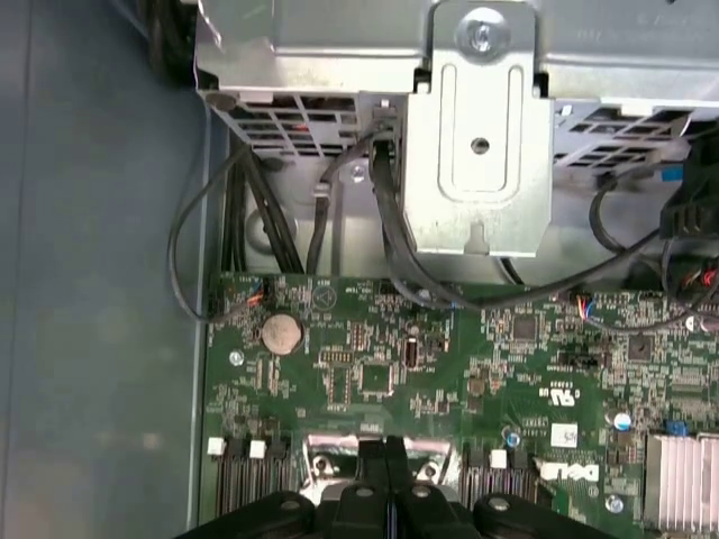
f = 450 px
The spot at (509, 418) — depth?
224 mm
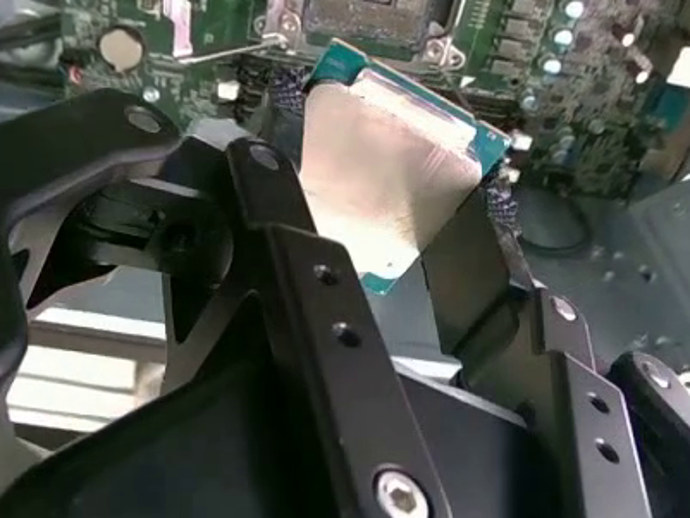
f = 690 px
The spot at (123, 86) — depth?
337 mm
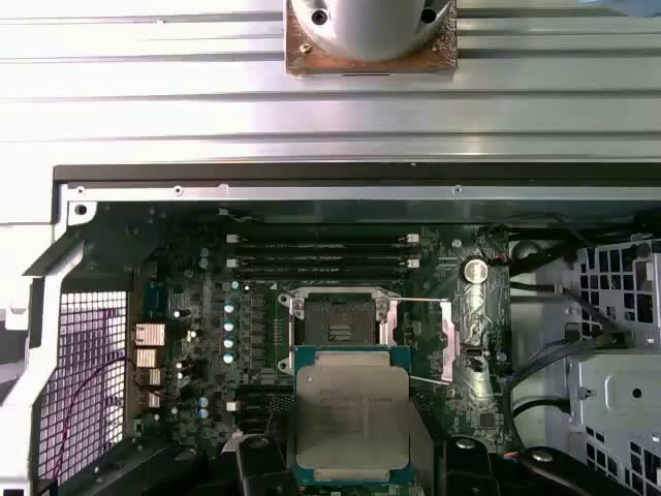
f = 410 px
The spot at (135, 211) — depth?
265 mm
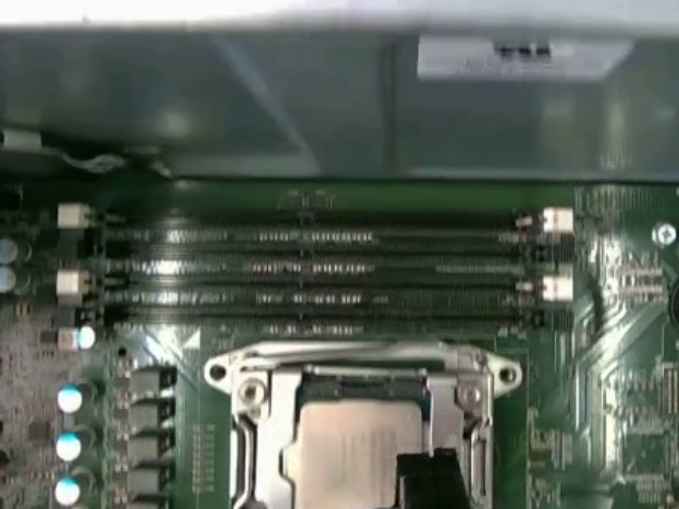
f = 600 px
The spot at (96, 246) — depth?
192 mm
